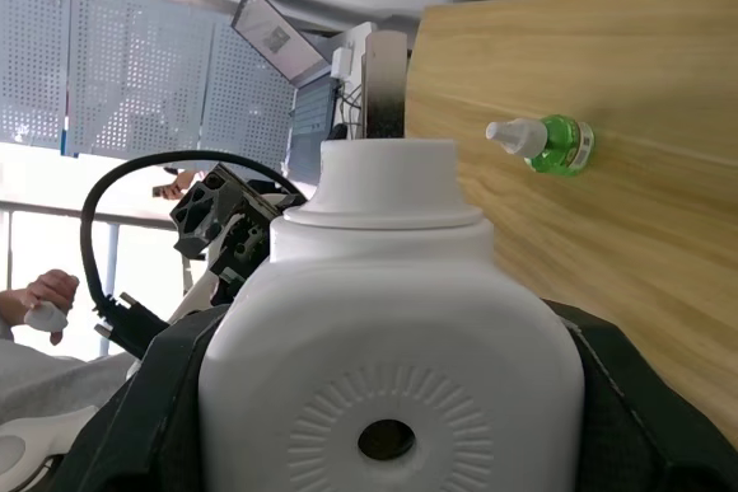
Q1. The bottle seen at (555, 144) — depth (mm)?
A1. About 364 millimeters.

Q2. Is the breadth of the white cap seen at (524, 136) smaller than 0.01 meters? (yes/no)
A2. No.

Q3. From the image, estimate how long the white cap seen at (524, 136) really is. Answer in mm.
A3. About 42 millimeters.

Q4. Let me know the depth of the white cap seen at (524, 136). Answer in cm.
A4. About 35.9 centimeters.

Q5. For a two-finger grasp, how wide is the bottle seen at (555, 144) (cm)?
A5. About 3.9 centimeters.

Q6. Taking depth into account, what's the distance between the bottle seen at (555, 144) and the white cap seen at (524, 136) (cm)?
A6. About 2.6 centimeters.

